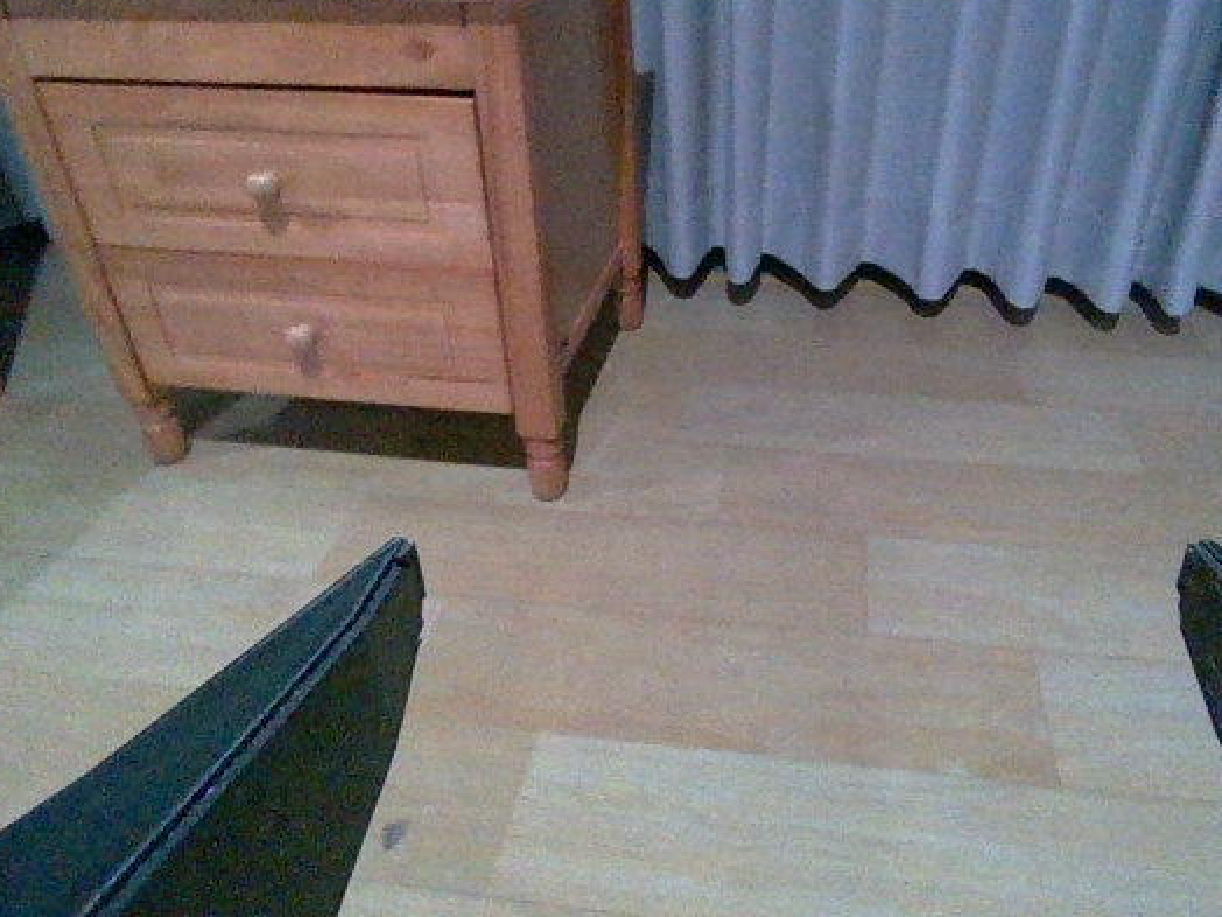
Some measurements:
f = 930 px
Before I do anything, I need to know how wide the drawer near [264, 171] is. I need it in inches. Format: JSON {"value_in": 5.5}
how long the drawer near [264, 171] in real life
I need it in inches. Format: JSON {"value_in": 14.2}
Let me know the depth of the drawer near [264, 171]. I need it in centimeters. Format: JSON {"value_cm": 76.8}
